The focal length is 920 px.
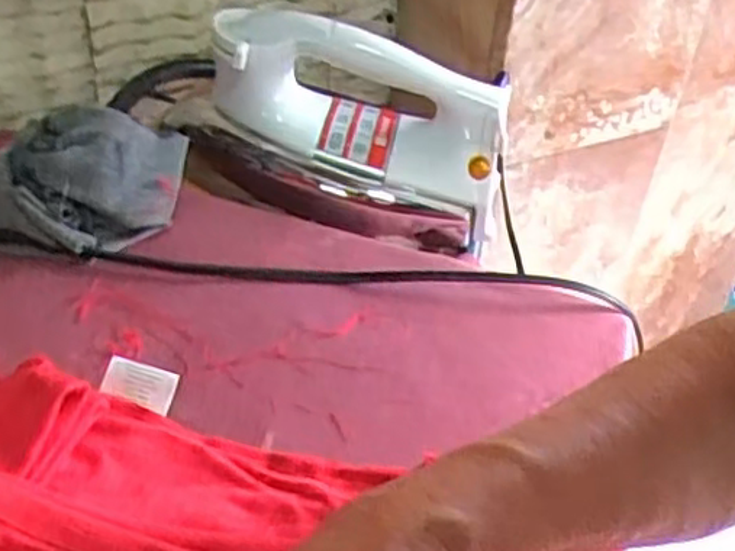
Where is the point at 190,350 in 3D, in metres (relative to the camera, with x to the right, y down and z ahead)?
(-0.094, 0.040, 0.488)

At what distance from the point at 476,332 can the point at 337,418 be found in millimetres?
109

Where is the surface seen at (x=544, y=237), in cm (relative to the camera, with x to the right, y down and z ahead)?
(16.5, -3.6, 85.0)

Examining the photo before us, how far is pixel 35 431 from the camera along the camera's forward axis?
0.38 metres

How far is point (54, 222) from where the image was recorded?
49.5 cm

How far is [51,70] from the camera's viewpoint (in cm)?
67.7

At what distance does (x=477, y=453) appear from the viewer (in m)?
0.29

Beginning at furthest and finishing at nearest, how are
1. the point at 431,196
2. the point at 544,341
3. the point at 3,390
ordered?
the point at 431,196 → the point at 544,341 → the point at 3,390

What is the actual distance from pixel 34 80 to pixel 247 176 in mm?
192

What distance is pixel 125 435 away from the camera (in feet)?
1.33

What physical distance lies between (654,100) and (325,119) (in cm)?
32.8

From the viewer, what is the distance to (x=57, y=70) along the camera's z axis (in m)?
0.68

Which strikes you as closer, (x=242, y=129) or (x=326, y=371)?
(x=326, y=371)

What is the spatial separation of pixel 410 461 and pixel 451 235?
0.20 metres

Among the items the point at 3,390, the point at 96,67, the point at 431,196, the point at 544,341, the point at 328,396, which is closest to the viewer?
the point at 3,390

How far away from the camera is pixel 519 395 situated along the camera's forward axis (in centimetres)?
50.4

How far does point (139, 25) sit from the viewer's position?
2.259 ft

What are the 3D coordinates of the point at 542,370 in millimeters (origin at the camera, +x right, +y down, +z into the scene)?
(100, 54, 518)

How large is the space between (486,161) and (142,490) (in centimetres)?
30.7

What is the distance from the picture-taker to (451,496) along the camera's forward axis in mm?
275

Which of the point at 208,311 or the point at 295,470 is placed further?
the point at 208,311

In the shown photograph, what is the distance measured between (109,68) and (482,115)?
0.981 feet
